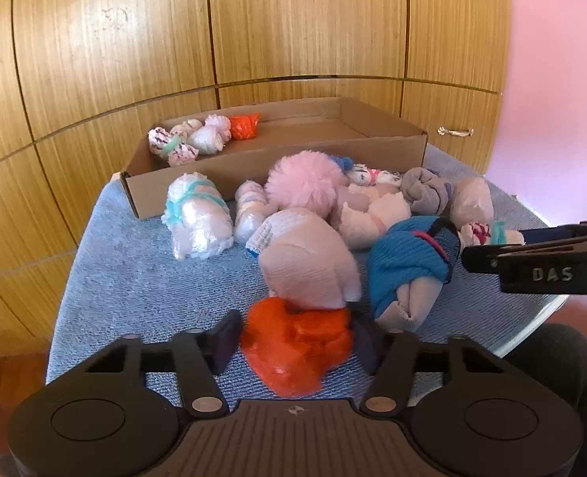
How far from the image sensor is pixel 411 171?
20.0cm

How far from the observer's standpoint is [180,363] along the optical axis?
0.236ft

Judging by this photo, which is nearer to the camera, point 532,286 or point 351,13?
point 532,286

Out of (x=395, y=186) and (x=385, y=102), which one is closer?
(x=395, y=186)

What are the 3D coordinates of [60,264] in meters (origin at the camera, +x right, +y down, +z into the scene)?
(-0.473, 0.050, 0.449)

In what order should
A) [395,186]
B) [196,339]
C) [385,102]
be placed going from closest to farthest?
[196,339] < [395,186] < [385,102]

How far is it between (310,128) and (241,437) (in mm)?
395

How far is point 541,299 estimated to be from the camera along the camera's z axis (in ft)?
0.47

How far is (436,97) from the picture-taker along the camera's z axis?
1.469 feet

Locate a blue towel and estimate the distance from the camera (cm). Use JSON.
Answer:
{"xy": [131, 282], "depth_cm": 17.1}

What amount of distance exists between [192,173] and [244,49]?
240 millimetres

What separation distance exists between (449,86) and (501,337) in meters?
0.49

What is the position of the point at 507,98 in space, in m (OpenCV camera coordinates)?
(0.482, -0.322, 0.468)

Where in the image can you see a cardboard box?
(278,153)

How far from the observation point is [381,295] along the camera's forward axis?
0.12 meters

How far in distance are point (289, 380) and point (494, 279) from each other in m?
0.16

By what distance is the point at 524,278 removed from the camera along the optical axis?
0.315ft

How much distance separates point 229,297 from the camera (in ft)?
0.54

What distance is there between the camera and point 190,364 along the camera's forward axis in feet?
0.24
